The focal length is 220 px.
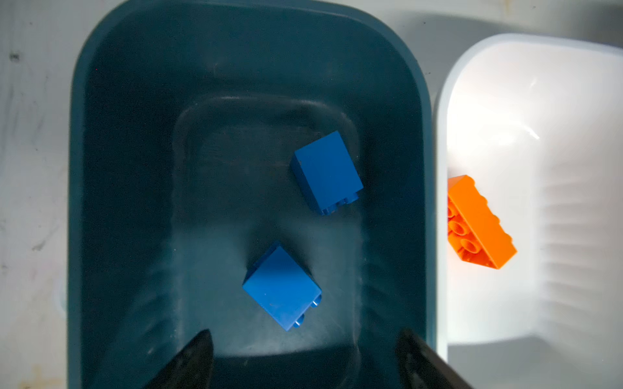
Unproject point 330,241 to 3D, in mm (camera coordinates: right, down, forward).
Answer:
(21, 22, 167)

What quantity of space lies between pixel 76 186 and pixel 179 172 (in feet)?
0.211

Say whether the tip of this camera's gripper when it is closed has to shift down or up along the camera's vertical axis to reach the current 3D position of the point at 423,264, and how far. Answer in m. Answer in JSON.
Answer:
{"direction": "up", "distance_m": 0.025}

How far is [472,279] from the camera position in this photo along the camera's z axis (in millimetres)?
183

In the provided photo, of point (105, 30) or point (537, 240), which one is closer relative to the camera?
point (105, 30)

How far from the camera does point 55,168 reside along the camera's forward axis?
148mm

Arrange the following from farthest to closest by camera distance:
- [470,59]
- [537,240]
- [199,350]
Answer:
[537,240] > [470,59] > [199,350]

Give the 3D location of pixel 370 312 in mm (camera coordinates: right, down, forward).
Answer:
(49, 69, 159)

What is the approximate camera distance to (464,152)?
180 mm

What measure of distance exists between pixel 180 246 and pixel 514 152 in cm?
27.8

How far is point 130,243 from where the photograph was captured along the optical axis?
0.118m

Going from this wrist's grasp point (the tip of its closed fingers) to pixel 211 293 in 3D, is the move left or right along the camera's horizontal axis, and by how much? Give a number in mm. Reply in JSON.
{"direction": "left", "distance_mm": 65}

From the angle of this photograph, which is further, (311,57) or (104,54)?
(311,57)

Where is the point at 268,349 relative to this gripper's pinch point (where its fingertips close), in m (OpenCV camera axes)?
(-0.025, 0.044, 0.067)

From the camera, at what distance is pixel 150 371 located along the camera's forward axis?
134mm

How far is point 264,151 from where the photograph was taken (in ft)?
0.529

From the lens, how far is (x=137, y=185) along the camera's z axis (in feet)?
0.405

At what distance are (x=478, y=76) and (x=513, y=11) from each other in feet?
0.417

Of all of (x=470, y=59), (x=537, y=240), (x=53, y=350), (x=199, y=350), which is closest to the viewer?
(x=199, y=350)

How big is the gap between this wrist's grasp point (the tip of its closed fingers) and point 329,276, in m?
0.075

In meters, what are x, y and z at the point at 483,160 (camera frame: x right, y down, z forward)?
(0.151, -0.040, 0.183)

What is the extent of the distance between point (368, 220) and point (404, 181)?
0.045m

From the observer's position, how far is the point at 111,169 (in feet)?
0.346

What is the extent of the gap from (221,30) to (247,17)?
15 mm

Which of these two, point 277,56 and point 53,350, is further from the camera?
point 53,350

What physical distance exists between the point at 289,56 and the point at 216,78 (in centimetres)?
5.0

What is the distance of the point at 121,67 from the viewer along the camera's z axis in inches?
4.09
